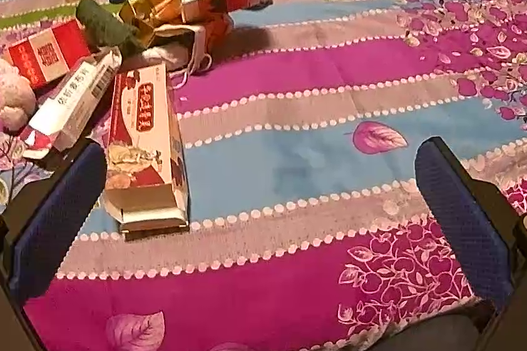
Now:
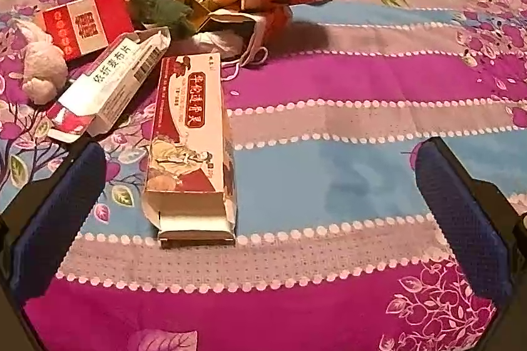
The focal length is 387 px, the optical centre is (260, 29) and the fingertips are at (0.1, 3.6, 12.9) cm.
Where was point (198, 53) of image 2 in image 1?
[146, 66]
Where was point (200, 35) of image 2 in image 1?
[149, 51]
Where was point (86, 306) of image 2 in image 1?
[65, 299]
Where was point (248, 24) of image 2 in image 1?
[188, 34]
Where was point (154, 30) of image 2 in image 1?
[107, 51]
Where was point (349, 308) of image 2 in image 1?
[302, 281]
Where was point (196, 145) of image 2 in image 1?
[146, 146]
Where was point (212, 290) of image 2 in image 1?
[171, 273]
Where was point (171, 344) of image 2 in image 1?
[141, 326]
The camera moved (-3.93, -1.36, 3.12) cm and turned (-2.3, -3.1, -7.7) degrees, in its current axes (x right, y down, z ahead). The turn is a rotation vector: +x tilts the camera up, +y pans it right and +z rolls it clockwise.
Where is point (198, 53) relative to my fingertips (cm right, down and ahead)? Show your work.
Match in image 1: (146, 66)
Lens distortion: too large to triangulate
Depth ≈ 37.6 cm
Right of the camera ≈ -6.2 cm
Down from the camera ≈ 2.3 cm
From the fingertips = (right, down, depth) − fingertips = (-6.2, 2.3, 37.6) − (0.1, 3.6, 12.9) = (-6.3, -1.3, 24.7) cm
If I closed now, would that point be between the fingertips? no
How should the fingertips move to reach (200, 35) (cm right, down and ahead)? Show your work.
Match in image 1: (149, 51)
Lens distortion: too large to triangulate
Depth ≈ 38.0 cm
Right of the camera = (x − centre x) × depth ÷ focal length = (200 − 260) × 38.0 ÷ 387 = -5.9 cm
Down from the camera = (y − centre y) × depth ÷ focal length = (35 − 29) × 38.0 ÷ 387 = 0.6 cm
From the fingertips = (right, down, depth) − fingertips = (-5.9, 0.6, 38.0) − (0.1, 3.6, 12.9) = (-6.0, -3.0, 25.1) cm
If I closed now, would that point be between the fingertips? no
